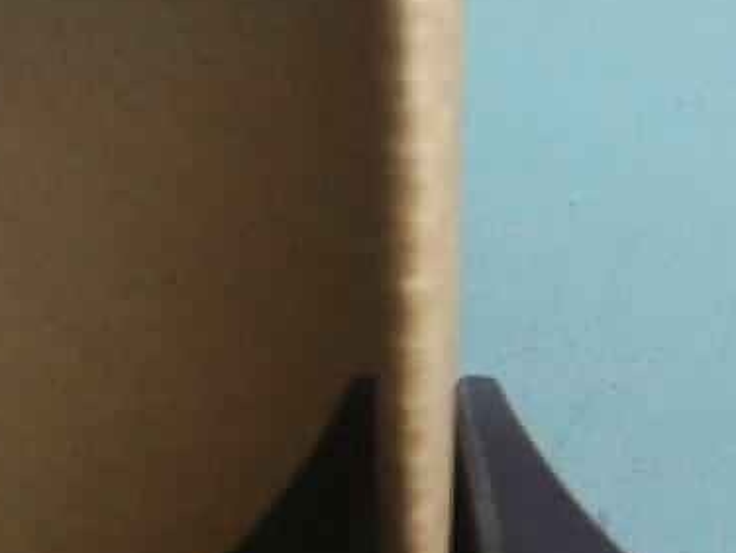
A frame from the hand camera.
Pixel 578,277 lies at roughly 46.2 cm from the camera.
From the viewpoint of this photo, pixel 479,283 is 45.3 cm away.
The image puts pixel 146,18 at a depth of 17.1 cm.
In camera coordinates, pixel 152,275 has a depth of 18.7 cm.
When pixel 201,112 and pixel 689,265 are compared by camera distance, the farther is pixel 689,265.
